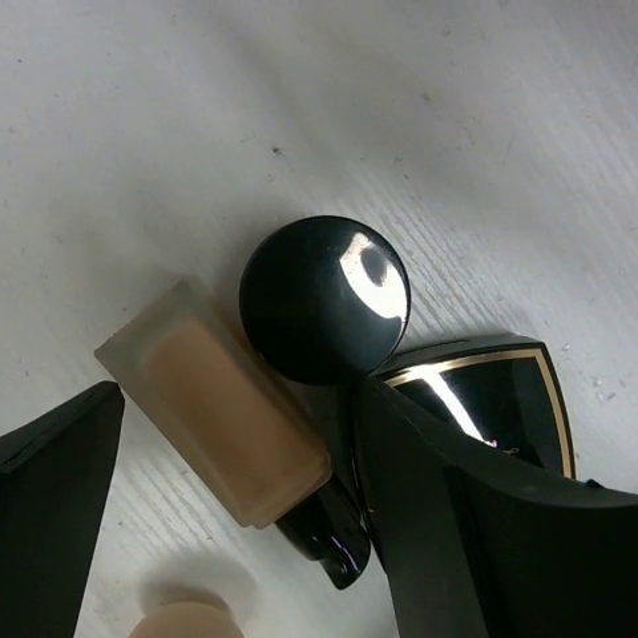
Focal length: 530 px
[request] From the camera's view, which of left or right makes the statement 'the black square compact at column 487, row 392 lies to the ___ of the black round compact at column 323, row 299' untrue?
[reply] left
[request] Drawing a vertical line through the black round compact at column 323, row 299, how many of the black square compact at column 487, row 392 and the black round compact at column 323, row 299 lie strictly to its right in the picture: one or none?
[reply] one
